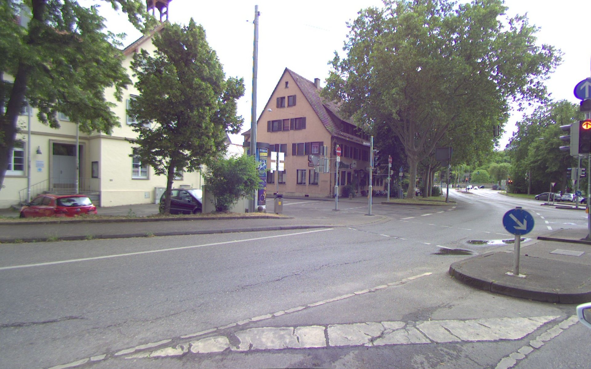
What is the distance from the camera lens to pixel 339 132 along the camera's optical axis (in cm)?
3444

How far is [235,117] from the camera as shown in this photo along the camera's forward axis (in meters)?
11.7

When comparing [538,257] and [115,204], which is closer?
[538,257]

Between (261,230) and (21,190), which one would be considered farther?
(21,190)

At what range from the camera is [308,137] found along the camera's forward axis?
33809mm

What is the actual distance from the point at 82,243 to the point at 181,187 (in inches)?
714

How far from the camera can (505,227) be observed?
16.2 ft

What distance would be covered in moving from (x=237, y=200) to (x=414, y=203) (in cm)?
1645

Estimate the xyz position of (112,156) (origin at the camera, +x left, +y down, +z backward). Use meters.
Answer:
(12.75, -2.01, -20.81)

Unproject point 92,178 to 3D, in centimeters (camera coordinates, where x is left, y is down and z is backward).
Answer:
(1429, -55, -2111)

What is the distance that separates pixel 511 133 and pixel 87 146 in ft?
298

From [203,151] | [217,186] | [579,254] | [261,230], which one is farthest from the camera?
[217,186]

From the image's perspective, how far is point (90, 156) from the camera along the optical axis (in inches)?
842

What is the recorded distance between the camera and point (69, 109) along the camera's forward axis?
39.7 feet

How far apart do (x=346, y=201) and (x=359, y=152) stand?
49.8ft

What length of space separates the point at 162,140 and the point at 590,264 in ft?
35.9

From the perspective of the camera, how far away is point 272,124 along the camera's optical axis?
1446 inches

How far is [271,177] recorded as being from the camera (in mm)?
36876

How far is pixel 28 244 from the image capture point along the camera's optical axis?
6.62 metres

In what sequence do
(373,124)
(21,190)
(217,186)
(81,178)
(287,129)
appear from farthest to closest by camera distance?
(287,129) → (373,124) → (81,178) → (21,190) → (217,186)

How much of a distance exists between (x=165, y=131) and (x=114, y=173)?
11316 mm

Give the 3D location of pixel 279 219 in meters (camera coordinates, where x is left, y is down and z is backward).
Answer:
(0.68, 1.14, -11.01)

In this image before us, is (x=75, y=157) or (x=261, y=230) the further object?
(x=75, y=157)
